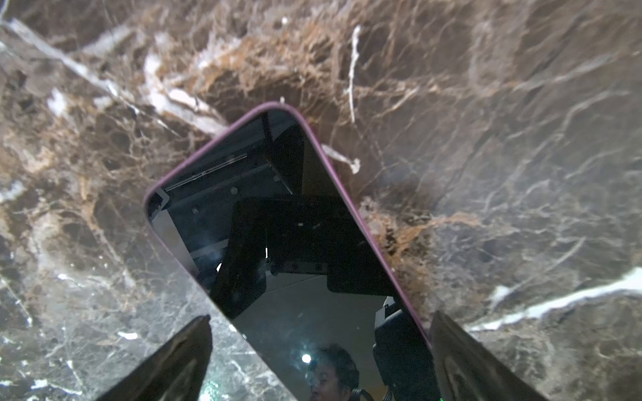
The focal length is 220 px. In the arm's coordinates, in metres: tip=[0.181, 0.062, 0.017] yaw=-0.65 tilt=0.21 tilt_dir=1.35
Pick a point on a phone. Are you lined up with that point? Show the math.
Phone: at (252, 215)
Spot straight below the gripper: (320, 309)
Error right in the picture ≈ -0.028 m
Error up in the picture ≈ 0.042 m
Picture right, in the arm's axes = (cos(yaw), sin(yaw)) = (cos(-0.65), sin(-0.65)) = (0.796, -0.605)
Picture up, in the arm's axes = (-sin(yaw), cos(yaw)) = (0.605, 0.796)
Move = error right × picture right + error up × picture up = -0.028 × (0.796, -0.605) + 0.042 × (0.605, 0.796) = (0.003, 0.050) m
Goal = tip + move = (0.181, 0.062) + (0.003, 0.050) = (0.184, 0.112) m
Distance to move = √(0.003² + 0.050²) = 0.050 m
Lined up (within 0.02 m)? 0.050 ≥ 0.02, so no
